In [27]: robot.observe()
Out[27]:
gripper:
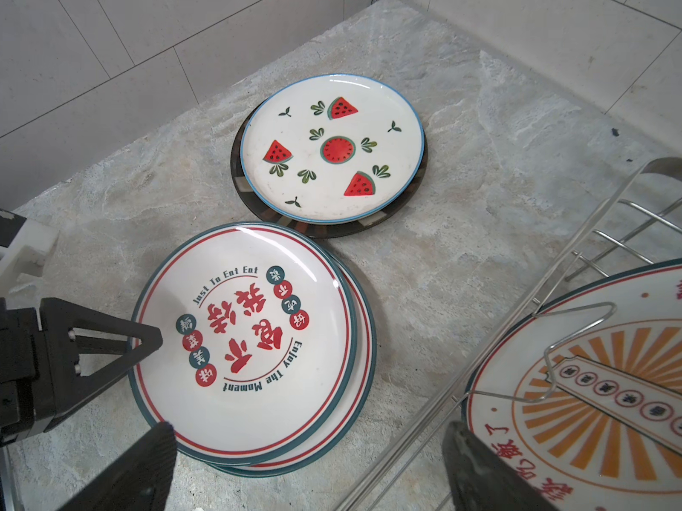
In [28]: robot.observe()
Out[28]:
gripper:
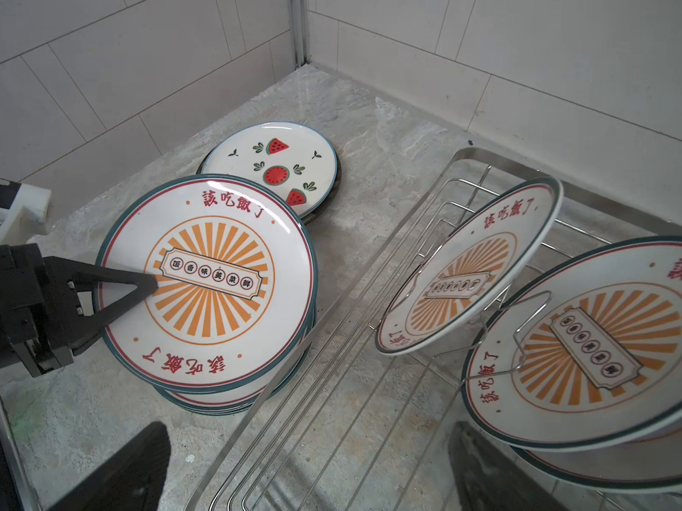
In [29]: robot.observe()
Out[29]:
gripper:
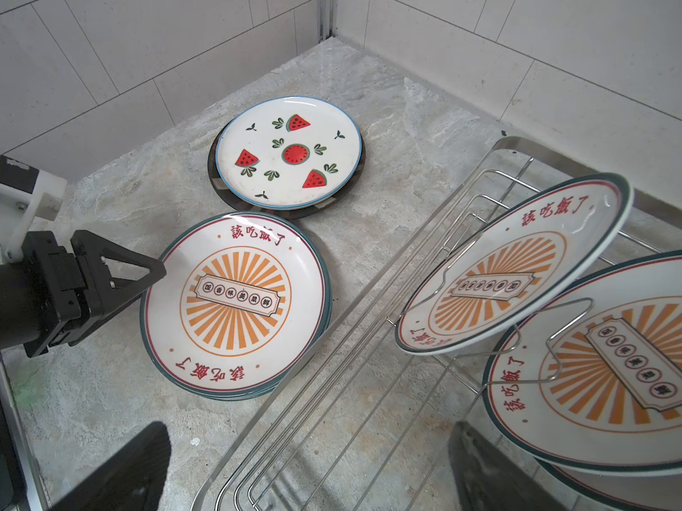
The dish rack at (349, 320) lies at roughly 322 millimeters from the camera.
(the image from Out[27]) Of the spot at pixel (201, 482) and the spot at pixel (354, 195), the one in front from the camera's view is the spot at pixel (201, 482).
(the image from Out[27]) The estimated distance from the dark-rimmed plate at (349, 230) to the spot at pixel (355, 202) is 39 millimeters.
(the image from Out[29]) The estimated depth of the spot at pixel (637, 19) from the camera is 388 millimeters.
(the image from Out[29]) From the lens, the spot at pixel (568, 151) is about 492 millimeters away.
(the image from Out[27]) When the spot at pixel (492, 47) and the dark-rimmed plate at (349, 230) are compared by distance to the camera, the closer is the dark-rimmed plate at (349, 230).
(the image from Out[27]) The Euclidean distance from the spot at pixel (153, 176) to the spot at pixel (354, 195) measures 264 millimeters.
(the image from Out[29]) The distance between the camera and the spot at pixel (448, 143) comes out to 474 millimeters.
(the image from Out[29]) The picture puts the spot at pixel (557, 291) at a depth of 161 millimeters.
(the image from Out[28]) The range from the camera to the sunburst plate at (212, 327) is 253 millimeters.
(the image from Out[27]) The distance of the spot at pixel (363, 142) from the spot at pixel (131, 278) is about 301 millimeters.
